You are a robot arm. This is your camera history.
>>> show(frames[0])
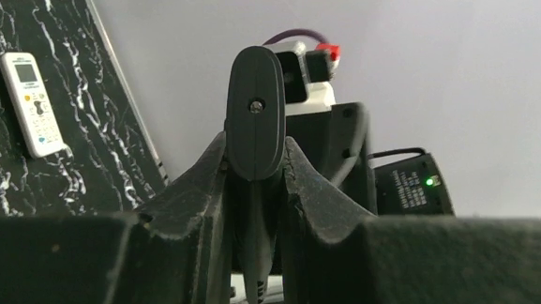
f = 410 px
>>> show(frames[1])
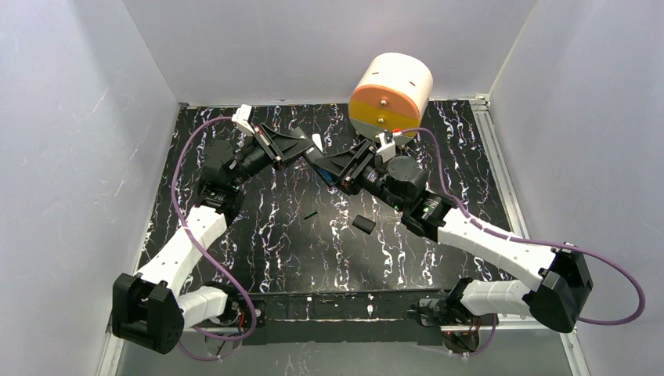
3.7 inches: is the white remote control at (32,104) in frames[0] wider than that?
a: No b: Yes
a
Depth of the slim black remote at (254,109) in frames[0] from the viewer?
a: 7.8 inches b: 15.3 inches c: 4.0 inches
c
